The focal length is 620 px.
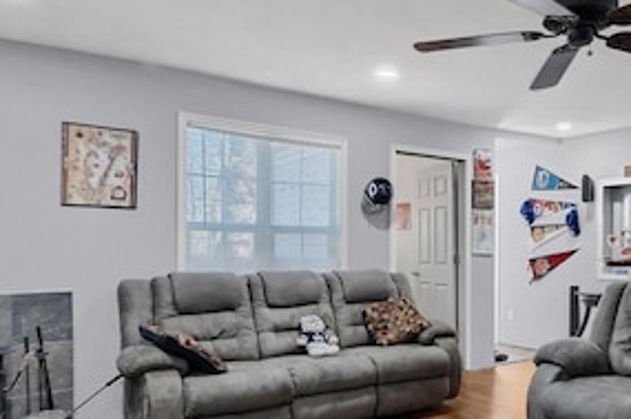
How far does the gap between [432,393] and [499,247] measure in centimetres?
351

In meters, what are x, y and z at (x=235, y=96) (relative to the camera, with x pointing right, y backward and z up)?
(-0.54, -5.04, 0.84)

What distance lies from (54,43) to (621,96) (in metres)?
4.12

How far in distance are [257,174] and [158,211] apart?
837 mm

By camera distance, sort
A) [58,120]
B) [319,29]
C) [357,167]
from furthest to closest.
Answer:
[357,167] > [58,120] > [319,29]

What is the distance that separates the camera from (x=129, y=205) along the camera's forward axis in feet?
15.3

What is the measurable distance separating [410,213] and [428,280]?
815 millimetres

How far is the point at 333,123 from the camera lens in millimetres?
5411

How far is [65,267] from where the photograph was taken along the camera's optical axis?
4464 millimetres

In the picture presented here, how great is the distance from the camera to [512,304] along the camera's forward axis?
727cm

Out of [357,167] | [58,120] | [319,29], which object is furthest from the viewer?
[357,167]

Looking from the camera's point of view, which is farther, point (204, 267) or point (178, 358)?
point (204, 267)

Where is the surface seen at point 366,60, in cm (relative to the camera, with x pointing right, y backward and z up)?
(38, -430, 100)

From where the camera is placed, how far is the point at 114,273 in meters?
4.59

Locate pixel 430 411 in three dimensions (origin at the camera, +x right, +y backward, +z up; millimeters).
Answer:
(867, -4451, -1513)

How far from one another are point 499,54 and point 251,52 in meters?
1.61

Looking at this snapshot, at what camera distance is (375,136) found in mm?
5594

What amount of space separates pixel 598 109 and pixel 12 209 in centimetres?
459

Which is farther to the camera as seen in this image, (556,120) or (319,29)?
(556,120)

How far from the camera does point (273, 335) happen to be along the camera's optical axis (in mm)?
4523

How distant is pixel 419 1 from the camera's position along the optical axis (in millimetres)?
3270

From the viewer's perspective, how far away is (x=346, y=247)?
17.6ft

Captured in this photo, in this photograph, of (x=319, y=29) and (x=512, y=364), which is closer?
(x=319, y=29)
